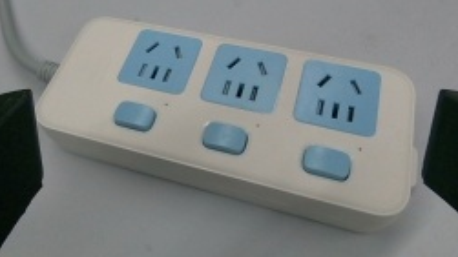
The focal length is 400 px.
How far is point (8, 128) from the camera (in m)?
0.078
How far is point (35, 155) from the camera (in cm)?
8.8
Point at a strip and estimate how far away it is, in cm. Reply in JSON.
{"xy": [227, 121], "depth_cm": 17.2}
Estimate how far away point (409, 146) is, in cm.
15.9
